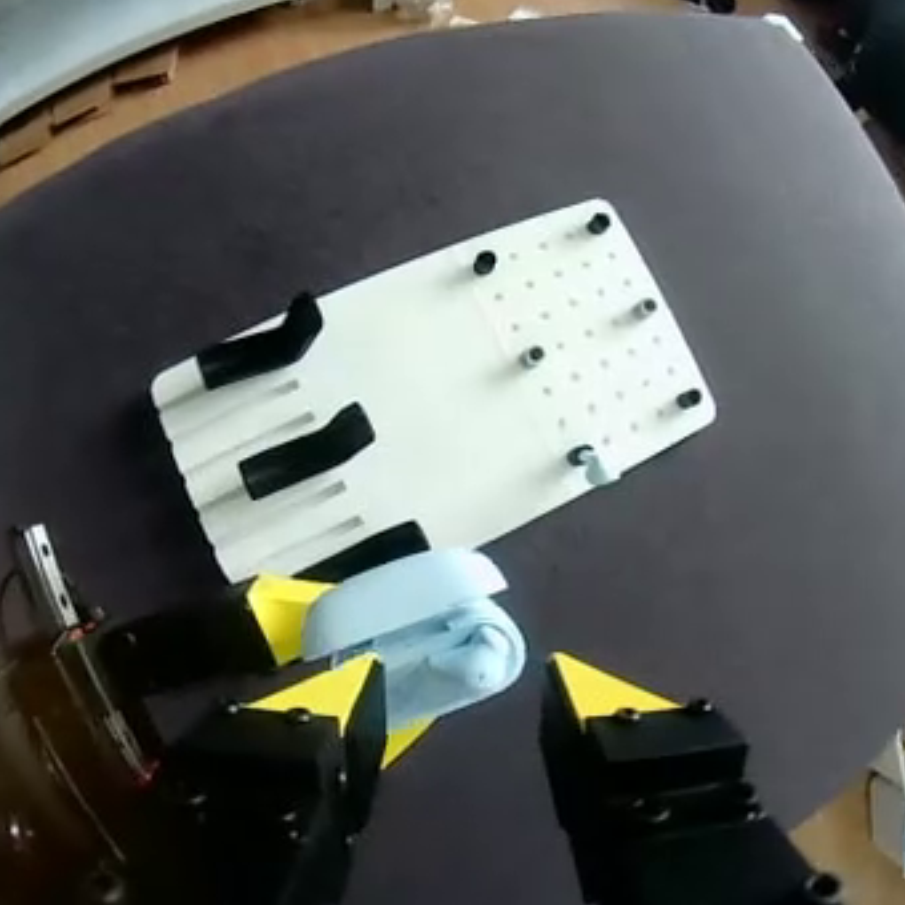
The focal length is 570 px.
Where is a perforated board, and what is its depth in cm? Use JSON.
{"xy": [421, 344], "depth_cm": 30.0}
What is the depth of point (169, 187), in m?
0.29
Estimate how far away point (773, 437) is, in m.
0.34
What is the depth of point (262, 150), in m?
0.30
